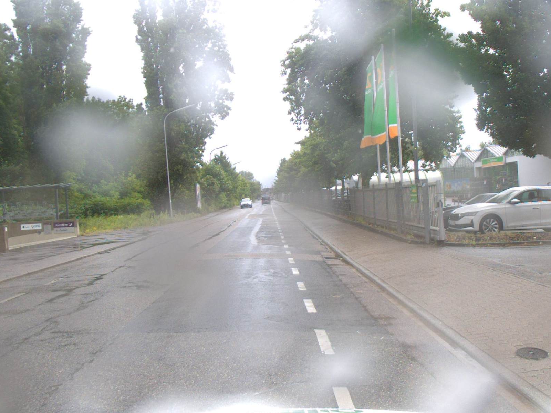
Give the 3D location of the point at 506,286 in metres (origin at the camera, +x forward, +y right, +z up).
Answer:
(8.35, 3.50, -1.16)

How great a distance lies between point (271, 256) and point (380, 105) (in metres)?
10.8

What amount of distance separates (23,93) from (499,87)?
57.9 metres

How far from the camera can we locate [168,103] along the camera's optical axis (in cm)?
6275

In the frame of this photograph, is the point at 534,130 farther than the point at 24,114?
No

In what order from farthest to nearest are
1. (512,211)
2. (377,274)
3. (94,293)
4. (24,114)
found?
(24,114)
(512,211)
(377,274)
(94,293)

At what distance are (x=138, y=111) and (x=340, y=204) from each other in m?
38.5

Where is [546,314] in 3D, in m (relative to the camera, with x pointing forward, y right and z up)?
(6.59, 3.25, -1.23)

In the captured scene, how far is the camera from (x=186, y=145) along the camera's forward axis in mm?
60858

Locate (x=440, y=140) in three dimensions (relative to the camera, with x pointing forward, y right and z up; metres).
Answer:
(26.97, 8.06, 3.08)

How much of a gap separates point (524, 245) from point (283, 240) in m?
9.21

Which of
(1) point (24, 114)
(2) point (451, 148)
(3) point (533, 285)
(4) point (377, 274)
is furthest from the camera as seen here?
(1) point (24, 114)

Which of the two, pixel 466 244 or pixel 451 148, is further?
pixel 451 148

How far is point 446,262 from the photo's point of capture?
38.2 ft

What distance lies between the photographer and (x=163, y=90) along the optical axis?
62.7 m

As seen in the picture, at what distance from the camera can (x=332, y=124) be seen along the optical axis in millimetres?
31036

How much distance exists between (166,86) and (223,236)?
1597 inches

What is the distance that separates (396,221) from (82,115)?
179 feet

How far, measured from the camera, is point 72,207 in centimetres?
7678

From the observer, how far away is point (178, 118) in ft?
192

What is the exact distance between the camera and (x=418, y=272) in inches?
432

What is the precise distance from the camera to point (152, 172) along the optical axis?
196 feet
